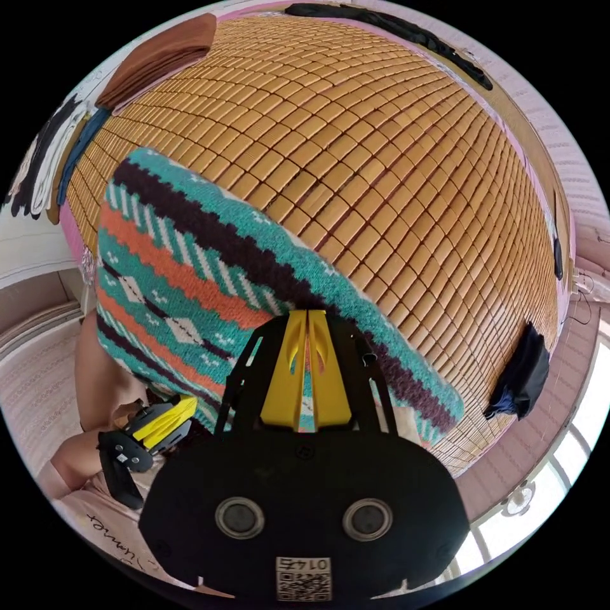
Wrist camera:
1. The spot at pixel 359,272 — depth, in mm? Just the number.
139
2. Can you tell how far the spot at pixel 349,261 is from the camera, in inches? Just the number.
5.4
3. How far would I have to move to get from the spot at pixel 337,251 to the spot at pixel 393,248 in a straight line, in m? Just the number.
0.050
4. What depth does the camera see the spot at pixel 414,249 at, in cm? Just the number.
13.8
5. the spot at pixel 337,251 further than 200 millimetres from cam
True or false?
False
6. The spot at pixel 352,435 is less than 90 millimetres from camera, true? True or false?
True
